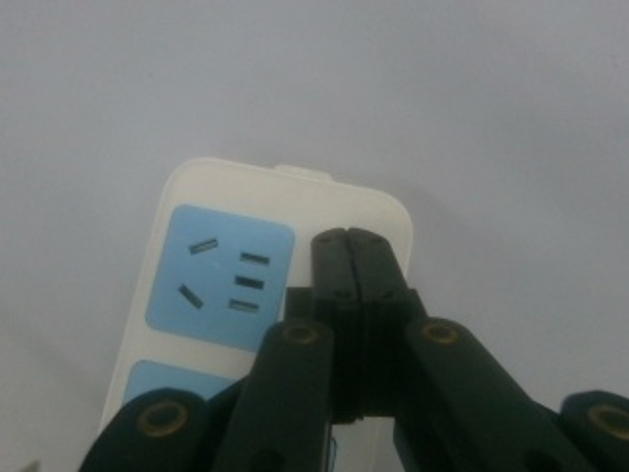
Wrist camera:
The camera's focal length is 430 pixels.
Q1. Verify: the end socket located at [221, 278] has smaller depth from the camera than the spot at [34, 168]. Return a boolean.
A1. true

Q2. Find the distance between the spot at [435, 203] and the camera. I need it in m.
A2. about 0.149 m

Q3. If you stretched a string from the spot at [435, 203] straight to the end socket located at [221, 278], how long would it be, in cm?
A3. about 7.9 cm

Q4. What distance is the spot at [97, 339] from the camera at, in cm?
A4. about 14.0 cm

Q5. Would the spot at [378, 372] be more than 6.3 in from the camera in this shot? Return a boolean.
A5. false

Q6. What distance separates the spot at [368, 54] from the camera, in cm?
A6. about 15.8 cm

